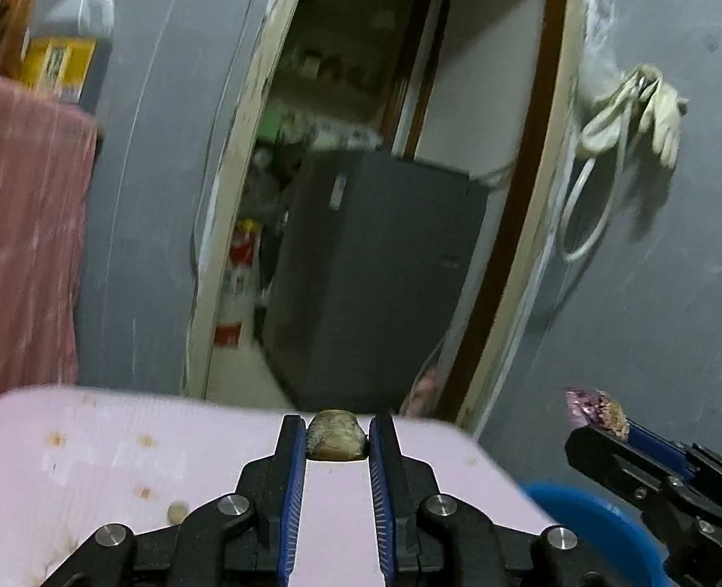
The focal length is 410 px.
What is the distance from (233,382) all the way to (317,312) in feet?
1.468

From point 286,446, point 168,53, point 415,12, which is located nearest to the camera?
point 286,446

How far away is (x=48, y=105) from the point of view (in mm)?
268

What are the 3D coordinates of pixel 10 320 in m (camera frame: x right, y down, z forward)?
(-0.340, 0.019, 0.282)

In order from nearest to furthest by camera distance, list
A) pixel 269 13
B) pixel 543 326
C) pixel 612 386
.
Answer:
pixel 269 13
pixel 612 386
pixel 543 326

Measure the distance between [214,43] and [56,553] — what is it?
0.694 m

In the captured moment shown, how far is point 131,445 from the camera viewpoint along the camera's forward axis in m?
0.232

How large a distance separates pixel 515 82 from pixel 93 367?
4.990 ft

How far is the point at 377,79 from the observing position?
1912 millimetres

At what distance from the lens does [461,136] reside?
1536mm

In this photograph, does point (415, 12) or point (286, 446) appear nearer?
point (286, 446)

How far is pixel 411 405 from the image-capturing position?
1333mm

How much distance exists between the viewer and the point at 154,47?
503 millimetres

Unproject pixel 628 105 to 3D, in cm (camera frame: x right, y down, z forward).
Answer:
(62.1, -44.2, 70.4)

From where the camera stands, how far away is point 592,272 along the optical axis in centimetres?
89.4

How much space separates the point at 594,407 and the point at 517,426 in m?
0.999

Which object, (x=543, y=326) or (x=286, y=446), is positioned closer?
(x=286, y=446)

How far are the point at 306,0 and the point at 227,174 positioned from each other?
166.7cm

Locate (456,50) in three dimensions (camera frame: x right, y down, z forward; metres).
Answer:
(0.464, -1.147, 1.616)

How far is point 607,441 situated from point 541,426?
955 mm

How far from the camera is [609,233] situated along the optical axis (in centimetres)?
85.7

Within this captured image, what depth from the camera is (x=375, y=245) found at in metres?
1.167

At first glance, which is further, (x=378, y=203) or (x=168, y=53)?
(x=378, y=203)
